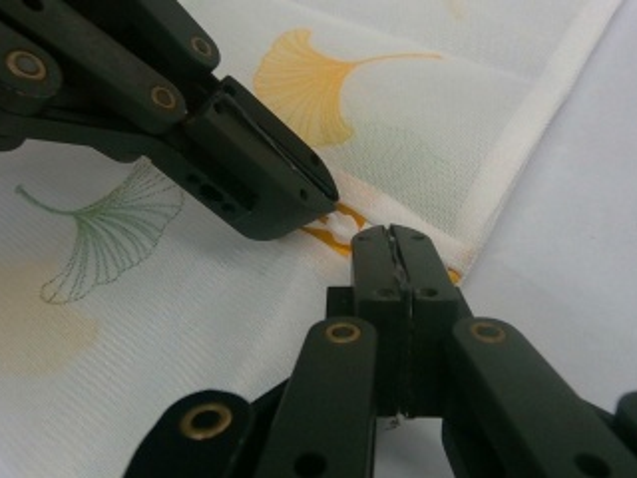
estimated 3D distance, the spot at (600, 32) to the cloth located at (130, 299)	6.6 inches.
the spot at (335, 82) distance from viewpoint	5.6 inches.
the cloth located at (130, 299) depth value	4.9 inches.
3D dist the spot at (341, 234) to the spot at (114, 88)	2.5 inches.
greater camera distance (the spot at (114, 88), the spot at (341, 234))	The spot at (341, 234).
